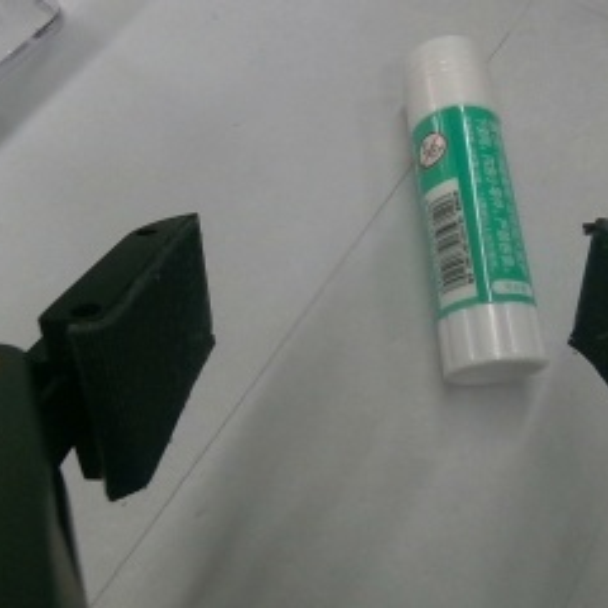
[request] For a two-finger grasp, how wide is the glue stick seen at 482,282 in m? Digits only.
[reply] 0.022
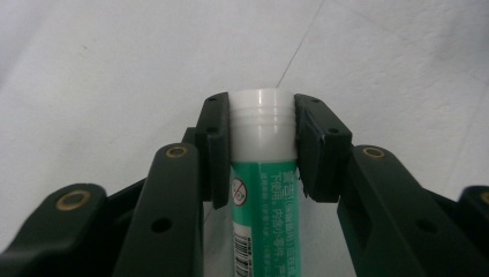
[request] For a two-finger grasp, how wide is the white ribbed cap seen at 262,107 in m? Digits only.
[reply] 0.022
